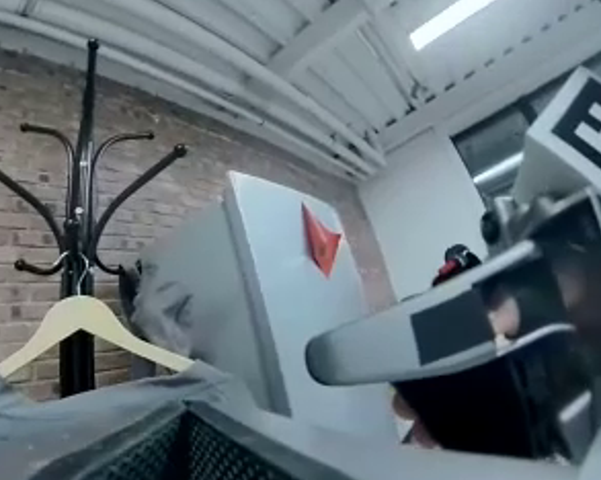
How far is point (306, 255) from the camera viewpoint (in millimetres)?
764

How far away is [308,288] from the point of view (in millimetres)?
713

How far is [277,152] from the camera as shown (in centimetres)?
242.2

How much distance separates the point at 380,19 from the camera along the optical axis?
196.9 centimetres

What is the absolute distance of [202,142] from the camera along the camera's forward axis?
5.415 feet

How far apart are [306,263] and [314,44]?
1.649 m

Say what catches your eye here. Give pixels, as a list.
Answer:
- garment [35,407]

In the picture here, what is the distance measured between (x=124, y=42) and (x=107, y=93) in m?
0.271

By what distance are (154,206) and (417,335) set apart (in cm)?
125.1

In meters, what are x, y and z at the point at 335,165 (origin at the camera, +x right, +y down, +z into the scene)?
(0.356, -0.728, 3.142)

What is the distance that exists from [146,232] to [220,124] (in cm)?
108.8

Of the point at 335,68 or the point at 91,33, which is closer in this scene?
the point at 91,33

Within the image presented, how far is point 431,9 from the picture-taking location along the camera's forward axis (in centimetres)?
200.8

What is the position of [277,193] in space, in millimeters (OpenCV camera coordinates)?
(-52, -113, 772)

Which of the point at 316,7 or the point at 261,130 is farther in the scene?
the point at 261,130

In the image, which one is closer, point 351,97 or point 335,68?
point 335,68

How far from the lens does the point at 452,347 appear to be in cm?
12.9

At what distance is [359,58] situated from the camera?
89.53 inches
